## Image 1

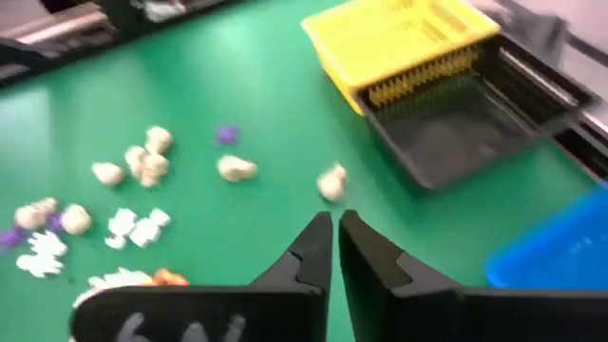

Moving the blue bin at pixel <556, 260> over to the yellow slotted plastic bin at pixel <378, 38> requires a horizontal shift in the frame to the left.
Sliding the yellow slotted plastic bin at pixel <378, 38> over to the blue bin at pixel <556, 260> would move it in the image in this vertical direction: down.
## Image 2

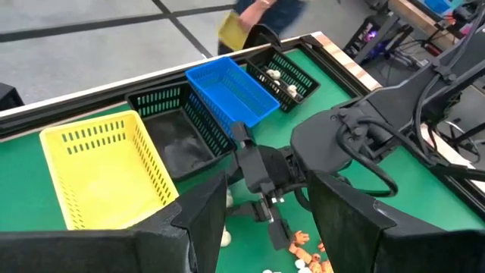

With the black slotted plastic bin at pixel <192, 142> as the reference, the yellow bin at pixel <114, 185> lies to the left in the picture.
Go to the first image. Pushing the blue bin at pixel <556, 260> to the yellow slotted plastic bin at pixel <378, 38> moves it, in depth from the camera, farther
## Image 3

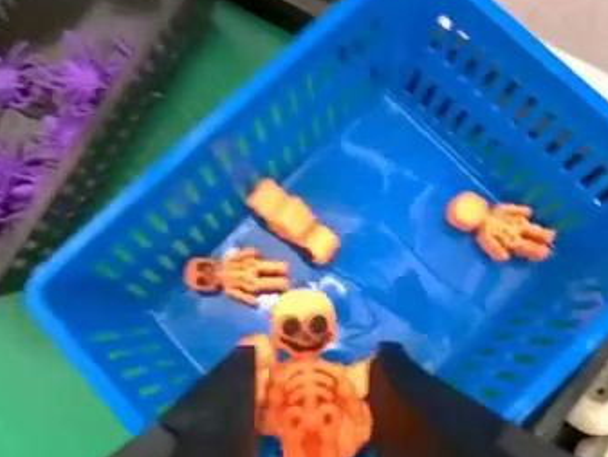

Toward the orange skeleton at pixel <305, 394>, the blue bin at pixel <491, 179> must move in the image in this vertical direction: down.
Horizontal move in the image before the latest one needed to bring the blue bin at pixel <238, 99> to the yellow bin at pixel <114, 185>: left.
